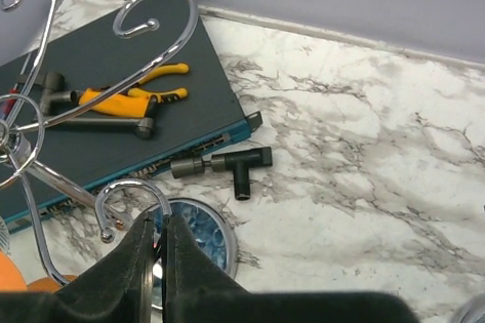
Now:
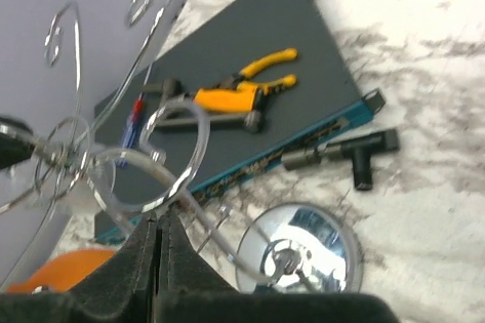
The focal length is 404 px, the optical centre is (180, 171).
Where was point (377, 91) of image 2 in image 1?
[259, 113]
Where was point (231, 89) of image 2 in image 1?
[122, 94]
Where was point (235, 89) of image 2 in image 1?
[126, 94]
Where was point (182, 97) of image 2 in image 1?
[68, 95]
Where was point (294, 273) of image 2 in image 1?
hidden
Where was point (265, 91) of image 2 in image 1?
[158, 100]
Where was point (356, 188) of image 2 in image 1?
[236, 197]
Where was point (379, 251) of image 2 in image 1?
[254, 253]
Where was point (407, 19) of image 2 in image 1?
[278, 55]
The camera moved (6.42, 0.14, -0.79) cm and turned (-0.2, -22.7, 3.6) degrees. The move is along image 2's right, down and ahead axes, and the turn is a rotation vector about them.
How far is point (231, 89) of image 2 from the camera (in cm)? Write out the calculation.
Match in image 1: (122, 94)
Lens distortion: small
Without the rotation = (122, 94) rotated by (0.2, 22.7, -3.6) degrees = (280, 90)
Parallax in x = 280 − 231 = 49 px
Pixels from centre = 280 − 180 = 100 px
Depth = (focal length × move right − pixels from centre × move ahead) / parallax = (404 × 6.42 − 100 × (-0.79)) / 49 = (2593.68 − (-79)) / 49 = 2672.68 / 49 = 54.5 cm
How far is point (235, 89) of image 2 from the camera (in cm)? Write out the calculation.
Match in image 1: (126, 94)
Lens distortion: small
Without the rotation = (126, 94) rotated by (0.2, 22.7, -3.6) degrees = (284, 89)
Parallax in x = 284 − 235 = 49 px
Pixels from centre = 284 − 180 = 104 px
Depth = (focal length × move right − pixels from centre × move ahead) / parallax = (404 × 6.42 − 104 × (-0.79)) / 49 = (2593.68 − (-82.16)) / 49 = 2675.84 / 49 = 54.6 cm
